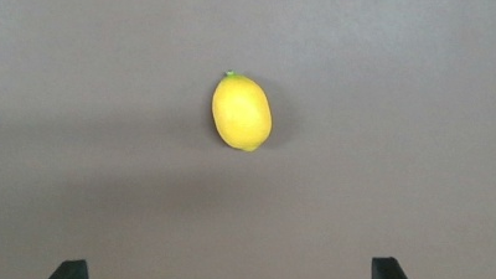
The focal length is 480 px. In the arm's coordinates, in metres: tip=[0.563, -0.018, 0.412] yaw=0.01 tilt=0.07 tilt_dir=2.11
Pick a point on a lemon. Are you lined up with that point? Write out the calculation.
Lemon: at (242, 113)
Where the gripper would land: (261, 124)
Gap right in the picture ≈ -0.021 m
Gap up in the picture ≈ 0.013 m
Picture right, in the arm's axes = (cos(yaw), sin(yaw)) = (cos(0.01), sin(0.01)) = (1.000, 0.010)
Picture up, in the arm's axes = (-sin(yaw), cos(yaw)) = (-0.010, 1.000)
Move = gap right × picture right + gap up × picture up = -0.021 × (1.000, 0.010) + 0.013 × (-0.010, 1.000) = (-0.021, 0.013) m
Goal = tip + move = (0.563, -0.018) + (-0.021, 0.013) = (0.542, -0.005) m
Distance to move = √((-0.021)² + 0.013²) = 0.025 m
Lined up (within 0.02 m)? 0.025 ≥ 0.02, so no
